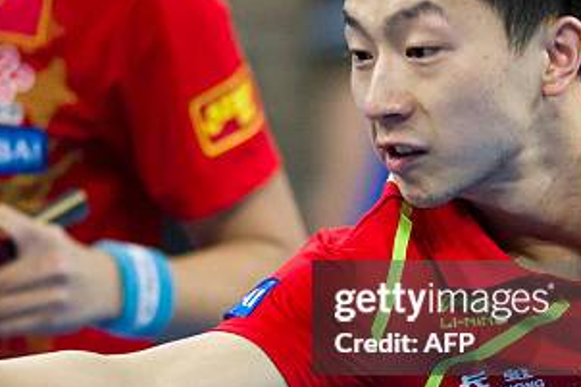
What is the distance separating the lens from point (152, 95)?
7841 millimetres

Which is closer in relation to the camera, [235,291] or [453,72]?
[453,72]

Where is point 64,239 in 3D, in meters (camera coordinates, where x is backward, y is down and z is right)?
(-7.30, 0.07, -0.33)

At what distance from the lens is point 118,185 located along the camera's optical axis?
7992 mm

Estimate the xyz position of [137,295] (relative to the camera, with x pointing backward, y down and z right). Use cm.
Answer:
(-752, 16, -23)

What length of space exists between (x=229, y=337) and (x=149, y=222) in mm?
1558

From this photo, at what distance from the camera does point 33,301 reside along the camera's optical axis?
724 cm

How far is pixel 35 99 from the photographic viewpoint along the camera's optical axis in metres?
7.88

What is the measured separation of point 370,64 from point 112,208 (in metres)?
1.56

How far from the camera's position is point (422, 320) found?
6661mm

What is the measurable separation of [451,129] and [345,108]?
4.84 m

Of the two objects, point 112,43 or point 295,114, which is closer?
point 112,43

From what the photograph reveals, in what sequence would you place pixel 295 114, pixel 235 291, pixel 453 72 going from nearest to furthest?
pixel 453 72
pixel 235 291
pixel 295 114

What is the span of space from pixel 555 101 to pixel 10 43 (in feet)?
4.93

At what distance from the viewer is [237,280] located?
309 inches

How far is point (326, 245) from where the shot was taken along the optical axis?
6756mm

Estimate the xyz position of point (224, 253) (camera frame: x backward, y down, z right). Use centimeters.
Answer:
(-795, 10, -11)

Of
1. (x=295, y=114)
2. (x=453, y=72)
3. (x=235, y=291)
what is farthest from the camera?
(x=295, y=114)

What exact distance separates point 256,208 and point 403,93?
66.6 inches

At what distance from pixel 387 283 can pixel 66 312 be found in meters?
0.78

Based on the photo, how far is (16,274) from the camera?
7.19 meters

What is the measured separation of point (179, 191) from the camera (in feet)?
25.9
